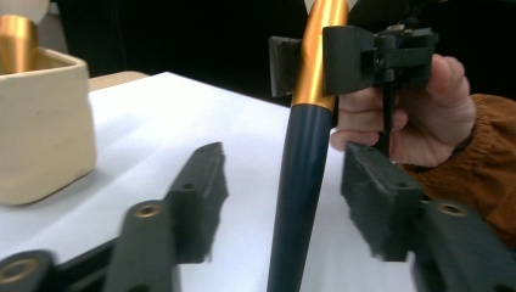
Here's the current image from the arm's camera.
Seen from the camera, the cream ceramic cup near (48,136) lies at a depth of 0.203m.
